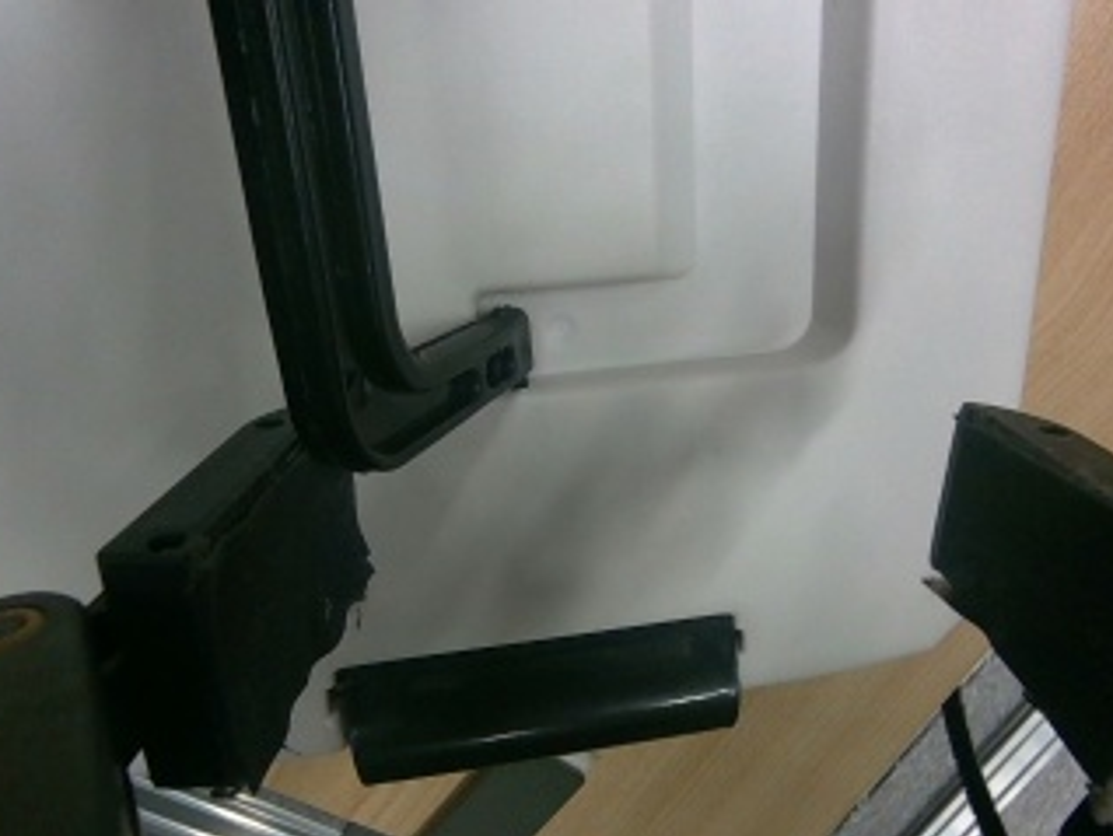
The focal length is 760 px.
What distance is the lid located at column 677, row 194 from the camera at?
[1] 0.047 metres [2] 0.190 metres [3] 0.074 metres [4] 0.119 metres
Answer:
[4] 0.119 metres
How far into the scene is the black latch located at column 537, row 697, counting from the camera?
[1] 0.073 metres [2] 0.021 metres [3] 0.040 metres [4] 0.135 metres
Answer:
[4] 0.135 metres
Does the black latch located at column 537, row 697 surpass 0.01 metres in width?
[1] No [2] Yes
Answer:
[2] Yes
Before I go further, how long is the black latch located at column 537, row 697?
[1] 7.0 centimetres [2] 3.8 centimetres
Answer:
[1] 7.0 centimetres
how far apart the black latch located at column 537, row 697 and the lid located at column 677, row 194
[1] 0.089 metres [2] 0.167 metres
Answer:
[1] 0.089 metres
